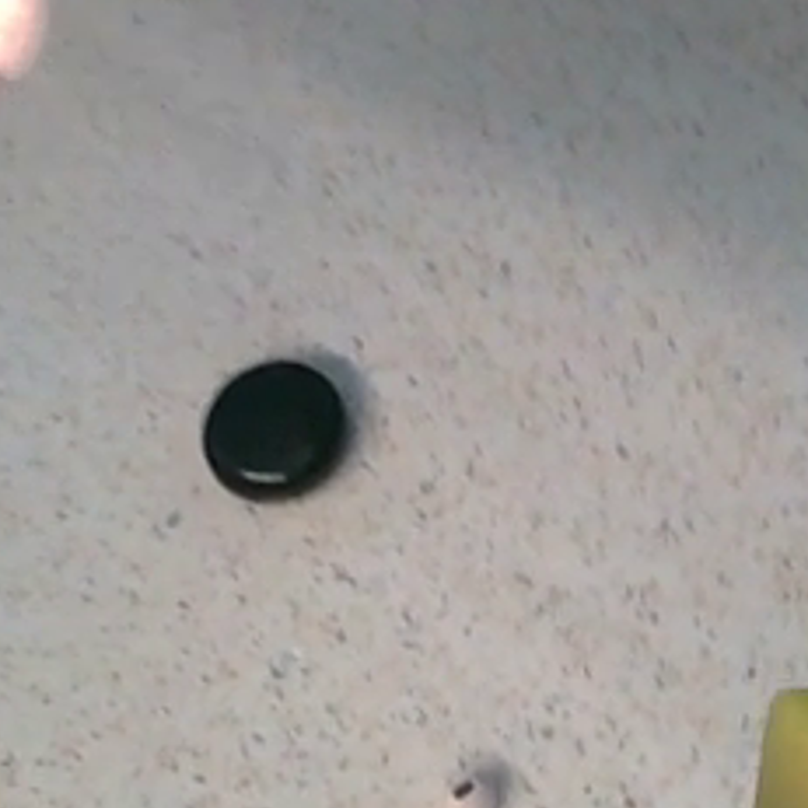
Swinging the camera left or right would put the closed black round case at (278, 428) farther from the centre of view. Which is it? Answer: Right
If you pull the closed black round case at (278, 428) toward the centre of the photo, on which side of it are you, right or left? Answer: Right
